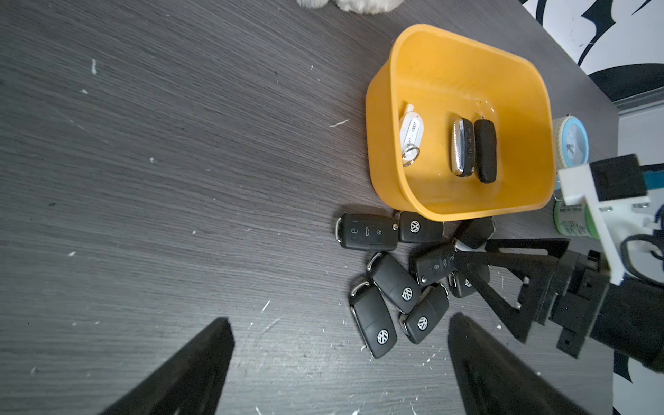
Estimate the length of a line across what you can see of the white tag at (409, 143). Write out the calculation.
Physical size ≈ 5.6 cm
Opposite edges: (405, 166), (415, 112)
Size in pixels = √((415 − 405)² + (166 − 112)²) = 55 px
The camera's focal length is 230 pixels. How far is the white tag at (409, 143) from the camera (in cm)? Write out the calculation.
Distance from the camera = focal length × physical size / size in pixels = 230 × 5.6 / 55 = 23.4 cm
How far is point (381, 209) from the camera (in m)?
0.254
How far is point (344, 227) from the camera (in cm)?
22.0
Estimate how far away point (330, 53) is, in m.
0.241
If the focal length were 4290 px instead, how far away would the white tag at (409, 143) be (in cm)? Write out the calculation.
Distance from the camera = focal length × physical size / size in pixels = 4290 × 5.6 / 55 = 436.8 cm
